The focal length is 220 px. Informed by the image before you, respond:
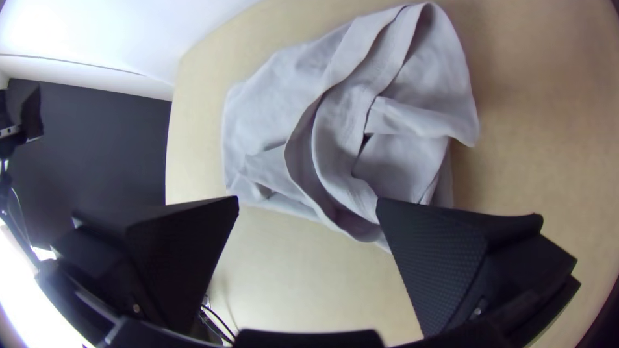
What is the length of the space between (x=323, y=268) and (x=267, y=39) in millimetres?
335

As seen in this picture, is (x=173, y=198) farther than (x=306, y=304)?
Yes

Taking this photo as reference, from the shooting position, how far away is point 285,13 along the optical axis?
0.907ft

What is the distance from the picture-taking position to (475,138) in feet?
0.410

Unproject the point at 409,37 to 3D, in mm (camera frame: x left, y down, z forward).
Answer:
(-73, -96, 126)

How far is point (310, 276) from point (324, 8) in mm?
345

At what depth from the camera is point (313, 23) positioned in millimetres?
245

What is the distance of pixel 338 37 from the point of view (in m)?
0.176

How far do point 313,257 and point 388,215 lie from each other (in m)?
0.180

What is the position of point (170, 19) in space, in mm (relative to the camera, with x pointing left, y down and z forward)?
(346, -365, 368)

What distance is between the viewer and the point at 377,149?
16.6 cm

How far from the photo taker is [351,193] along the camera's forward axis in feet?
0.537

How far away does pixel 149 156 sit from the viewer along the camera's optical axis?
127.0 cm

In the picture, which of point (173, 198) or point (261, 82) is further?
point (173, 198)

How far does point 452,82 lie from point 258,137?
0.215 metres

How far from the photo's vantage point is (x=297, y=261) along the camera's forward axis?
0.271m

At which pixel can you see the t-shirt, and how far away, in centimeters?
[271, 95], 23.3 centimeters
